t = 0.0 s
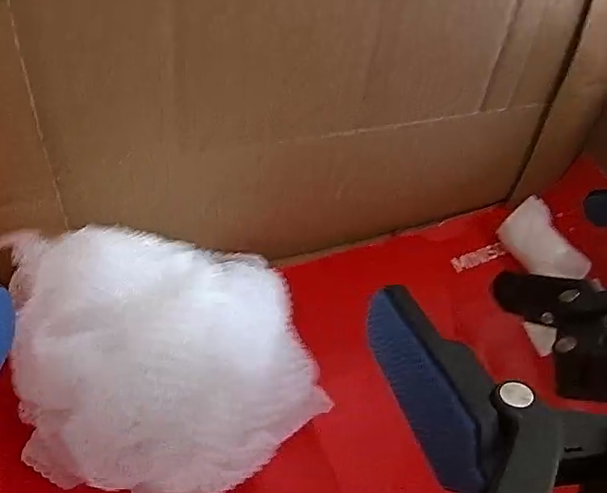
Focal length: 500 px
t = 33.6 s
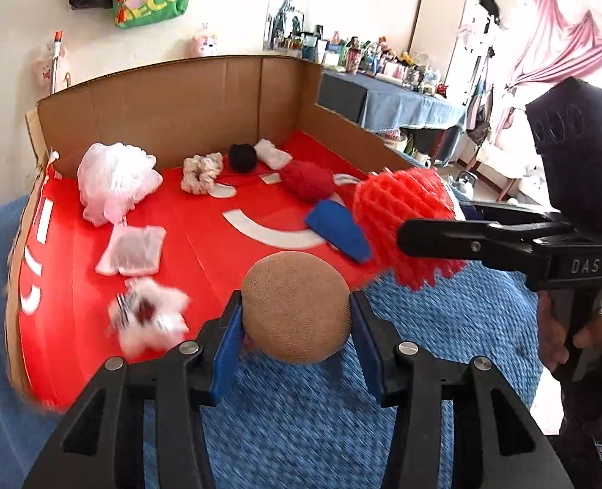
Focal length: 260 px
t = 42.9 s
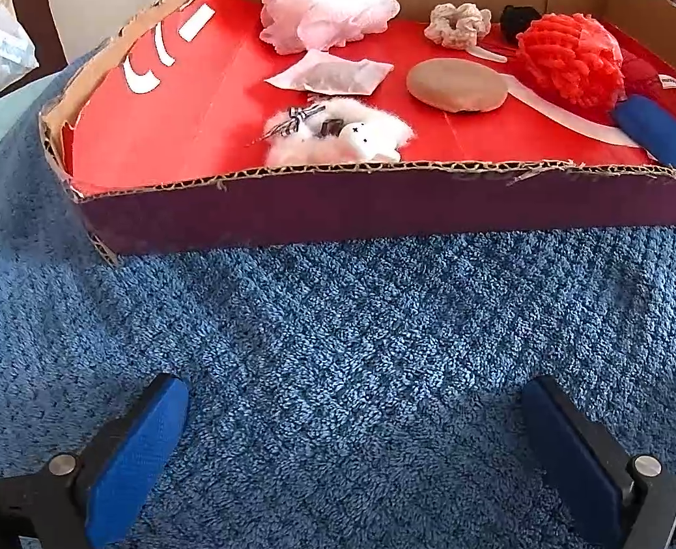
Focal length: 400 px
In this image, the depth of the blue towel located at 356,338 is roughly 0.116 metres.
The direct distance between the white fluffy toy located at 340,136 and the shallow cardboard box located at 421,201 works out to 0.047 metres.
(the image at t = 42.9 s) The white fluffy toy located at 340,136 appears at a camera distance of 0.141 metres.
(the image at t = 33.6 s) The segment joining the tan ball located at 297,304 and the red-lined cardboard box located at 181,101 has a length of 0.273 metres.
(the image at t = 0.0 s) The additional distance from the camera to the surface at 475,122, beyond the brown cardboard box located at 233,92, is 0.059 metres.
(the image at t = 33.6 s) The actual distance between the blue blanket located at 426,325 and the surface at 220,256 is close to 0.186 metres.
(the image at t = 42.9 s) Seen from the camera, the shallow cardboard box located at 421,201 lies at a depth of 0.113 metres.
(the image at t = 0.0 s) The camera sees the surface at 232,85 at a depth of 0.132 metres.
